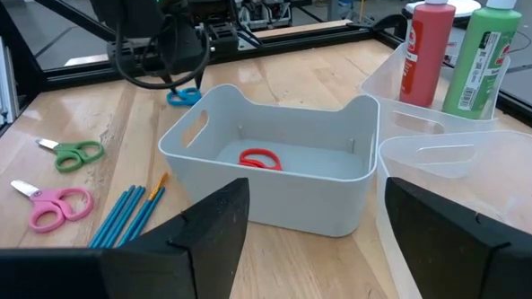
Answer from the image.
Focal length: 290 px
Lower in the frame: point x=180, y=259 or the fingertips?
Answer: Point x=180, y=259.
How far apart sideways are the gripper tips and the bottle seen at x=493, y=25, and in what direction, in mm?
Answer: Right: 218 millimetres.
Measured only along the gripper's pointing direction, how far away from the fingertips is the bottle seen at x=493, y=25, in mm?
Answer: 252 millimetres.
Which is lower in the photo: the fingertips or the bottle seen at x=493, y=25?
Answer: The fingertips.
